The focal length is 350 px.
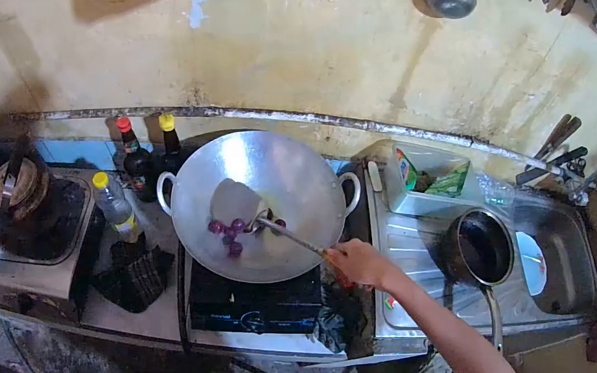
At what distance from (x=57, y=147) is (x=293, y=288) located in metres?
0.721

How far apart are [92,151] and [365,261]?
0.760 metres

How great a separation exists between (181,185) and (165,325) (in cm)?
32.6

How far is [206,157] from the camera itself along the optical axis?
70.0 centimetres

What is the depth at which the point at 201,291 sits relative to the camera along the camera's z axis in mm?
663

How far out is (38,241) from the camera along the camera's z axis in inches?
24.32

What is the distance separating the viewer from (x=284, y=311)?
69.0 centimetres

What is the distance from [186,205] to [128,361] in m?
0.839

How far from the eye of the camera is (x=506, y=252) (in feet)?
2.403

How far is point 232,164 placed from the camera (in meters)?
0.744

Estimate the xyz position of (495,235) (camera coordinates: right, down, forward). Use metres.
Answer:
(0.488, 0.101, 0.740)

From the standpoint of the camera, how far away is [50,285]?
59.3cm

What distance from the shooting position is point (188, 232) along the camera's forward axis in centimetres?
62.0

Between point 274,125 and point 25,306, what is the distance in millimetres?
727

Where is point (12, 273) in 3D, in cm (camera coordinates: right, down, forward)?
(-65.2, 18.8, 57.5)

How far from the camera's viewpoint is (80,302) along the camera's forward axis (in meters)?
0.651

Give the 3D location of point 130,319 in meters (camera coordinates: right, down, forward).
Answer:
(-0.374, 0.301, 0.672)
